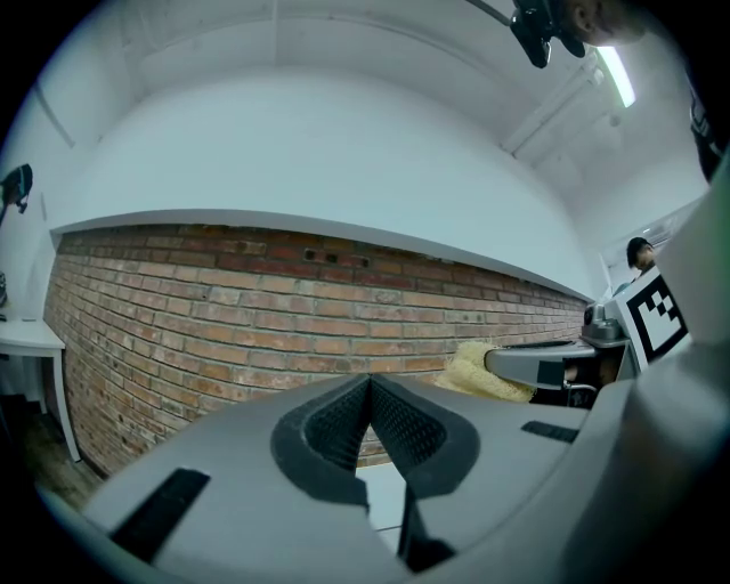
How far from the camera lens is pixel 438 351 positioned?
59.9cm

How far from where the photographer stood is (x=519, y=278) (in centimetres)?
85.6

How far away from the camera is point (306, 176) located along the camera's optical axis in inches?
18.51

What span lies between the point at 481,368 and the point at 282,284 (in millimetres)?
544

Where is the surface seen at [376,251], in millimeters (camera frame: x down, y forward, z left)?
(-144, 630, -37)

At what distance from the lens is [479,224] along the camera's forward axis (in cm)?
62.7

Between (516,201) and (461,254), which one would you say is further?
(516,201)

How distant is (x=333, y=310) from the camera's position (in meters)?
0.540

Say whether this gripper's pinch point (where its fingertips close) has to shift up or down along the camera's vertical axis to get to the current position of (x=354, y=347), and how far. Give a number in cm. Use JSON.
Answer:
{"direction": "down", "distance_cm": 12.8}

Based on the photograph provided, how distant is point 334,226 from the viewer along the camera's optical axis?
48.6 cm

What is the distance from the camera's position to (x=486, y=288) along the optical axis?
74.4 centimetres

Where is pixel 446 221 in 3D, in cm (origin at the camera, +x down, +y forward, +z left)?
(-24.9, 57.2, -29.0)

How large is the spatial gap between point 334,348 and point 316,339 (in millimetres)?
63

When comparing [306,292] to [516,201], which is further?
[516,201]

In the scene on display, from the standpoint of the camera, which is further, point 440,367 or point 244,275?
point 440,367

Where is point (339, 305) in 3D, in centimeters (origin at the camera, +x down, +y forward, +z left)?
(4.8, 55.0, 8.9)

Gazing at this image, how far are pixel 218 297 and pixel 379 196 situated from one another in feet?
2.013

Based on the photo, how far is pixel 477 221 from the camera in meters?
0.627

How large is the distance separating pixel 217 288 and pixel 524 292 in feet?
4.912

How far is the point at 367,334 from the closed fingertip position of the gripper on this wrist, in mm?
449

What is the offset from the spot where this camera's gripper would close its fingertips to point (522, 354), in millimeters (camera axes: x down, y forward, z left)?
(4, 7, -131)

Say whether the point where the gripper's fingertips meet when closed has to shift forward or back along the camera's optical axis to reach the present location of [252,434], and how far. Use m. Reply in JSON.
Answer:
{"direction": "back", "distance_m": 0.071}

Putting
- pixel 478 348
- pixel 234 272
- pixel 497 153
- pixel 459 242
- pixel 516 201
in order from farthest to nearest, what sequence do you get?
pixel 497 153, pixel 516 201, pixel 459 242, pixel 234 272, pixel 478 348

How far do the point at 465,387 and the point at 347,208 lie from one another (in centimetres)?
50.0

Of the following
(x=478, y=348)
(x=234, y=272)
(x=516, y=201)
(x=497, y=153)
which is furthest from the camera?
(x=497, y=153)

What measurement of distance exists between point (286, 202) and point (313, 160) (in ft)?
0.672

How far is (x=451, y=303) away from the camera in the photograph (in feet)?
2.173
